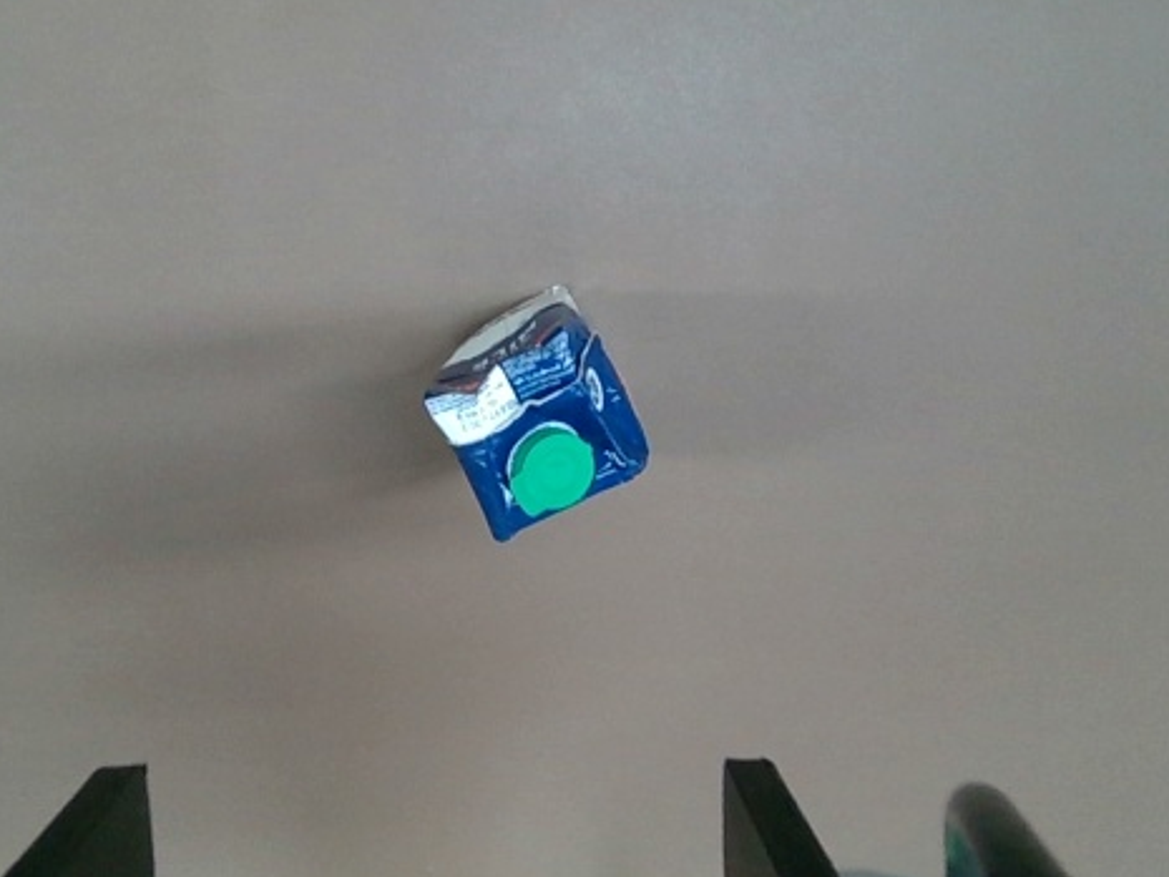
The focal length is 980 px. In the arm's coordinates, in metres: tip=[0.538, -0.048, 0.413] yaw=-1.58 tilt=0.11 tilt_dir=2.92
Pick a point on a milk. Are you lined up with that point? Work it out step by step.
Milk: pixel (544, 448)
Where the gripper would land: (479, 459)
Error right in the image ≈ 0.025 m
Error up in the image ≈ 0.004 m
Image right, in the arm's axes = (cos(yaw), sin(yaw)) = (cos(-1.58), sin(-1.58)) = (-0.009, -1.000)
Image up, in the arm's axes = (-sin(yaw), cos(yaw)) = (1.000, -0.009)
Move = error right × image right + error up × image up = 0.025 × (-0.009, -1.000) + 0.004 × (1.000, -0.009) = (0.004, -0.025) m
Goal = tip + move = (0.538, -0.048) + (0.004, -0.025) = (0.542, -0.073) m
Length of the move = √(0.004² + (-0.025)²) = 0.025 m
Lined up (within 0.02 m)? 0.025 ≥ 0.02, so no
